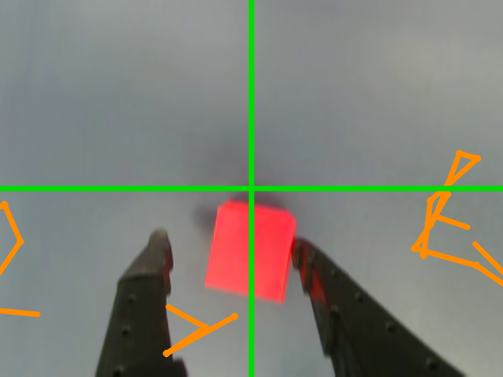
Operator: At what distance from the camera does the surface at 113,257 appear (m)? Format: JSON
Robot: {"estimate_m": 0.154}
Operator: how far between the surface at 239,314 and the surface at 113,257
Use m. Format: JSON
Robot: {"estimate_m": 0.077}
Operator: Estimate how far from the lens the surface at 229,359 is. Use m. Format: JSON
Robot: {"estimate_m": 0.158}
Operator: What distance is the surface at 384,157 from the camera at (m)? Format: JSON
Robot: {"estimate_m": 0.151}
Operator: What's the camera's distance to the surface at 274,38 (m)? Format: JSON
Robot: {"estimate_m": 0.143}
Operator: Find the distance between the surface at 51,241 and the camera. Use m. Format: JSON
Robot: {"estimate_m": 0.153}
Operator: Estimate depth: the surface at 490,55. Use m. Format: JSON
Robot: {"estimate_m": 0.146}
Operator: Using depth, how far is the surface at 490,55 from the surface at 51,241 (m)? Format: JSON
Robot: {"estimate_m": 0.268}
